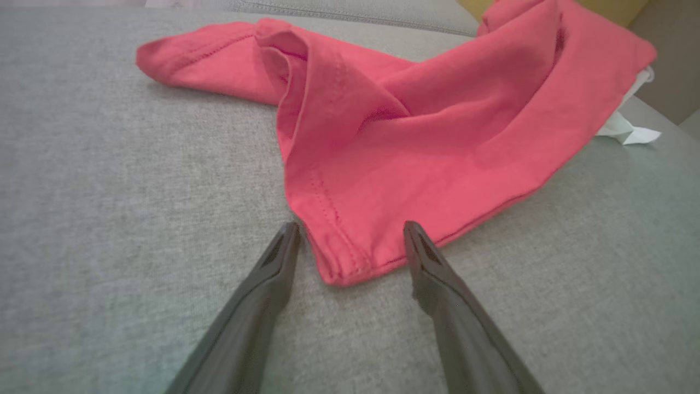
distance the spot at [356, 303] and the spot at [608, 79]
(in cm) Round it. about 16 centimetres
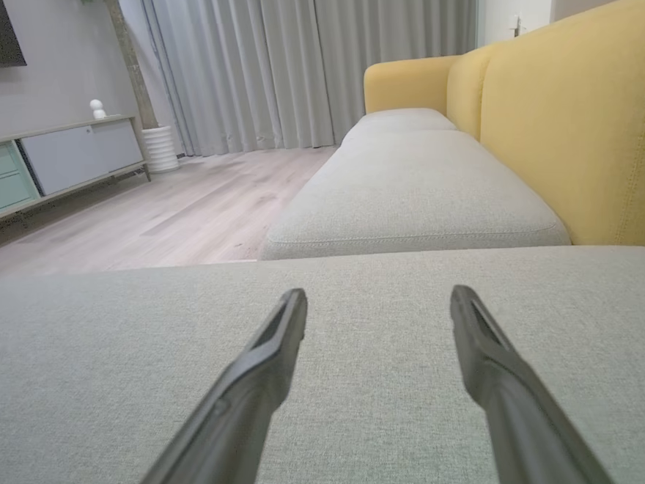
distance the spot at [117, 153] and the spot at [331, 122]
(in cm) Round it. about 183 centimetres
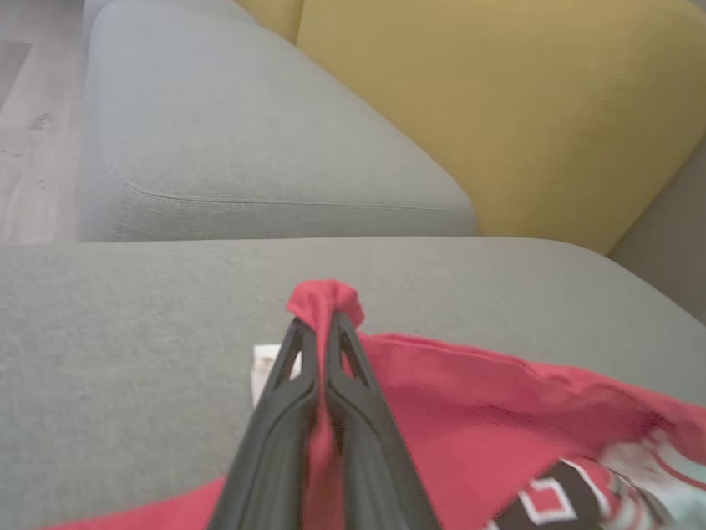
distance the spot at [159, 38] and the spot at [398, 142]
(in cm) Round it. about 53 centimetres
